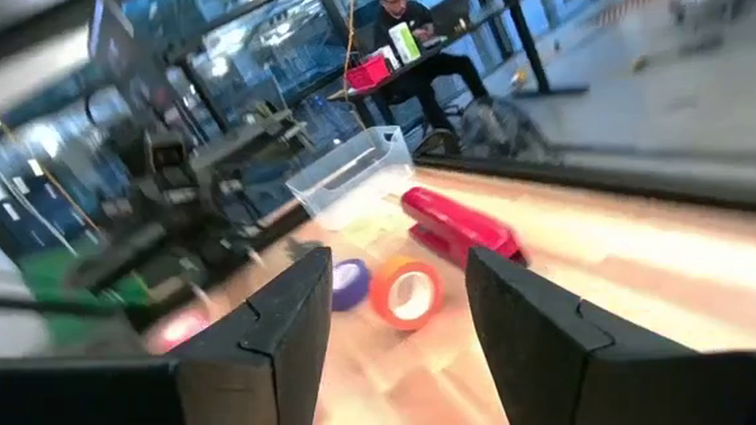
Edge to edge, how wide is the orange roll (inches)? 2.4 inches, roughly.
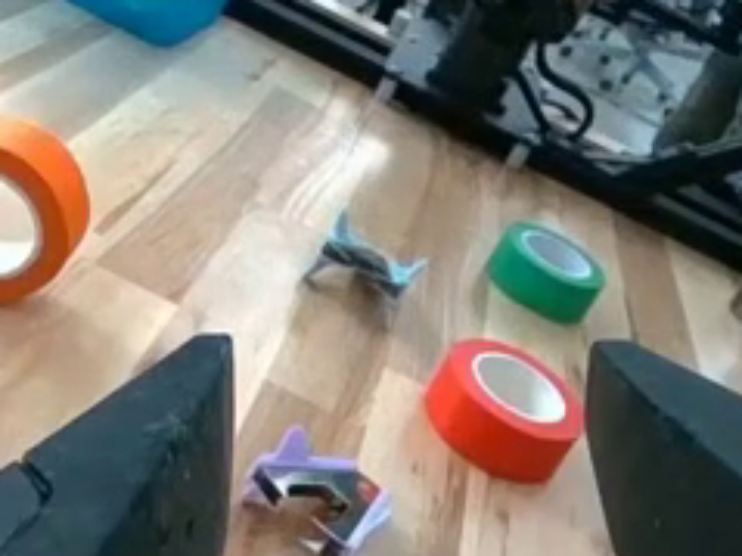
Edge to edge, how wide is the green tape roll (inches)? 2.3 inches, roughly.
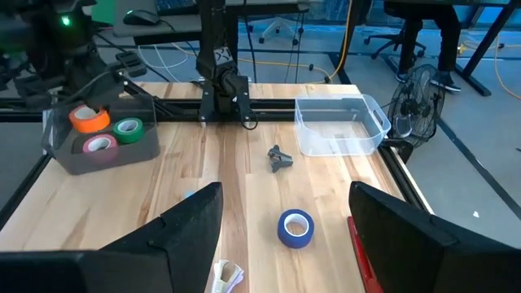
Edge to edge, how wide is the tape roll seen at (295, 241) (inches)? 2.4 inches, roughly.
